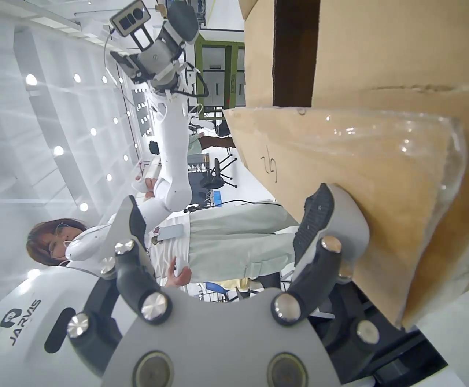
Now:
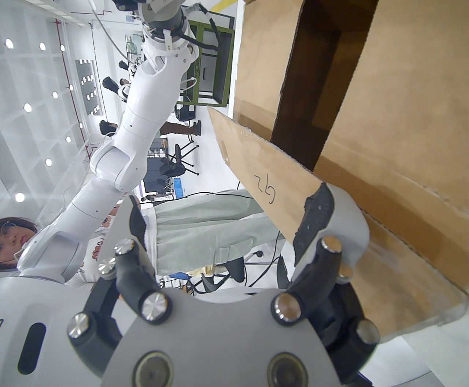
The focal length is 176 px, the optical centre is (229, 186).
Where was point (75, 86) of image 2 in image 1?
[131, 112]
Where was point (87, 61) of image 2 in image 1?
[141, 90]
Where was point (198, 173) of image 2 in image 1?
[236, 186]
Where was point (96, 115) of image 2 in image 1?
[148, 136]
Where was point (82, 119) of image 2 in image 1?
[137, 140]
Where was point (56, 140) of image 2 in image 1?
[115, 158]
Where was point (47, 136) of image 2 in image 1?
[109, 155]
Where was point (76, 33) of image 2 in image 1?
hidden
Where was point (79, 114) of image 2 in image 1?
[135, 135]
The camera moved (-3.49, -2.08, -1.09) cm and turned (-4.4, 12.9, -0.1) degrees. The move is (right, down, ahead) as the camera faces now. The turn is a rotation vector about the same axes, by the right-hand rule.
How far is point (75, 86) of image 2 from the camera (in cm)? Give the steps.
Same point in image 1: (131, 112)
Lens distortion: too large to triangulate
Depth by eye ~ 485.2 cm
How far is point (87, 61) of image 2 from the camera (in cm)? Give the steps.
Same point in image 1: (141, 90)
Lens distortion: too large to triangulate
Depth by eye ~ 473.1 cm
